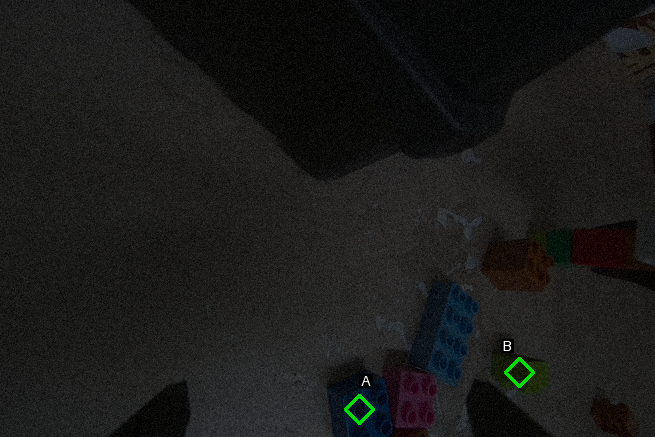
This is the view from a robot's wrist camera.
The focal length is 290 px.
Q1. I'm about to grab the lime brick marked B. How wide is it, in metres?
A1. 0.025 m.

